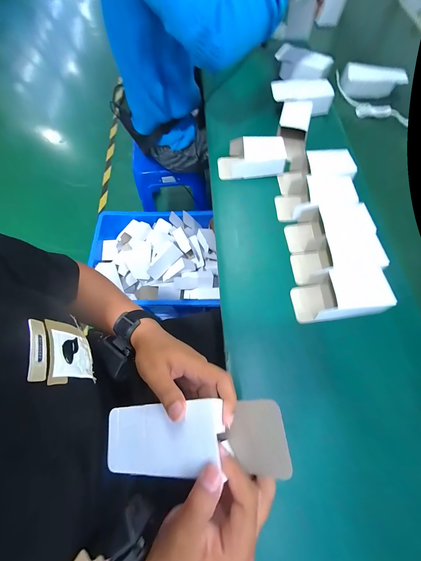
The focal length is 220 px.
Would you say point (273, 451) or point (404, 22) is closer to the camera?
point (273, 451)

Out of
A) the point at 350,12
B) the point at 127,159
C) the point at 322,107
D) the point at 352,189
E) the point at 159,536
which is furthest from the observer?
the point at 127,159

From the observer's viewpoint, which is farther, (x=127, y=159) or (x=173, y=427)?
(x=127, y=159)

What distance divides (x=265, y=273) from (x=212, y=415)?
0.951ft

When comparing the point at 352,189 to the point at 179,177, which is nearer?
the point at 352,189

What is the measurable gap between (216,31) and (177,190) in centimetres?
109.5

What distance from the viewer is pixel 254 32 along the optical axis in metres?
0.41

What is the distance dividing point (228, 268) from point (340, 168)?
30.7 cm

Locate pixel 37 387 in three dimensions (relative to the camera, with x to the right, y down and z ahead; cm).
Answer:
(-15.8, 9.8, 19.6)

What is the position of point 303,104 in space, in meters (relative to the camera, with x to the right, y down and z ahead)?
(0.224, -0.425, 0.519)

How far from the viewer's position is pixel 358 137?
1.972 feet

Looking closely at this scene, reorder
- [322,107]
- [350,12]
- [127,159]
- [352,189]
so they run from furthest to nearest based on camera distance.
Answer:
1. [127,159]
2. [350,12]
3. [322,107]
4. [352,189]

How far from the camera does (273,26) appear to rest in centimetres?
42.9

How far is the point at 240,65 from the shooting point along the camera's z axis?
520 millimetres

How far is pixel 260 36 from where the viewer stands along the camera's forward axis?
42.8cm

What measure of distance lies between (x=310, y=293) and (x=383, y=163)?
48.1 cm

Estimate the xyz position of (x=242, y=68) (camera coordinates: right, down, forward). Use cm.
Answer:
(7.7, -51.8, 52.6)

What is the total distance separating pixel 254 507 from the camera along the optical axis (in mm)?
183

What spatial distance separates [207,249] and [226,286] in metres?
0.41

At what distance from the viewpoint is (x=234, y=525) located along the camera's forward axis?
17.9cm

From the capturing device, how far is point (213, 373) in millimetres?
237

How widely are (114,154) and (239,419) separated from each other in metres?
1.92

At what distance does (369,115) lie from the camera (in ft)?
1.91
